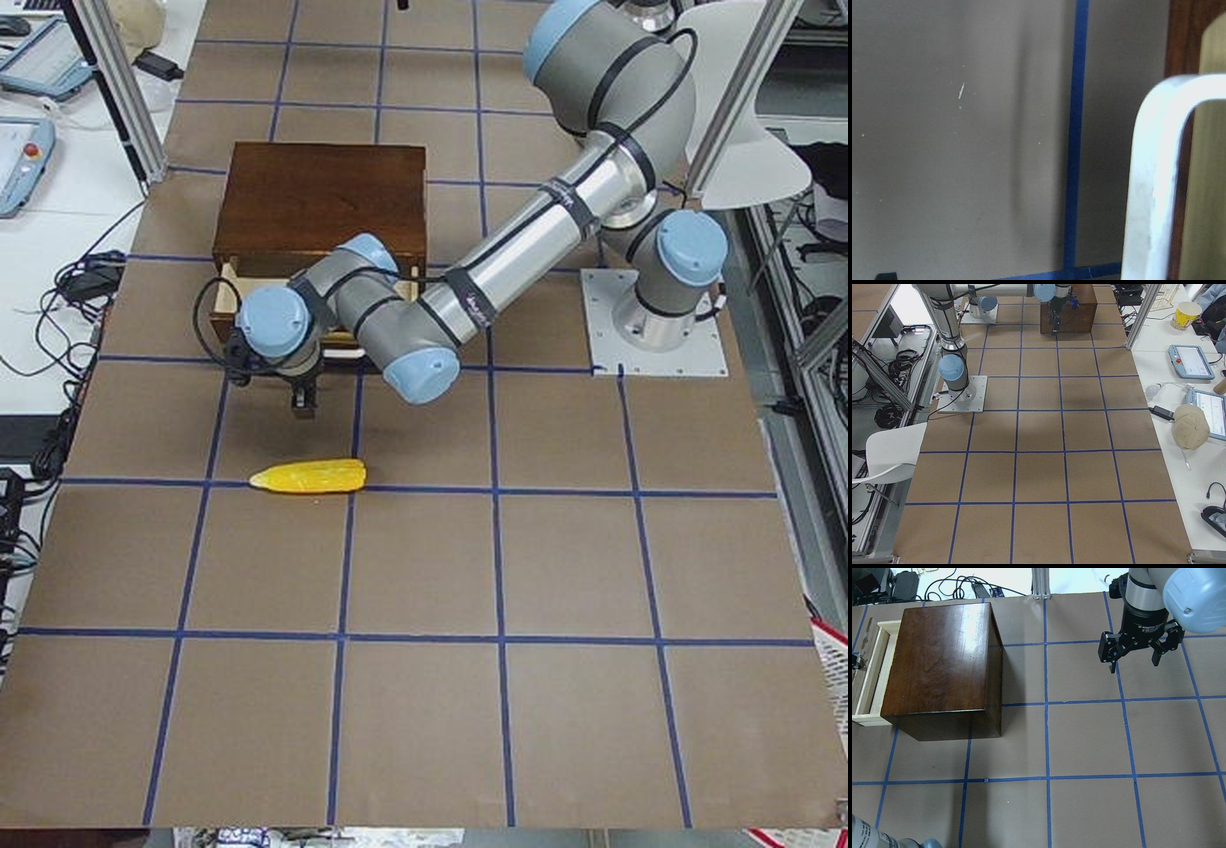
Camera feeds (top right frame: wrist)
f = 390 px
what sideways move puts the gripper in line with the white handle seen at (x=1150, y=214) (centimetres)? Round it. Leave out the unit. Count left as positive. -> -5
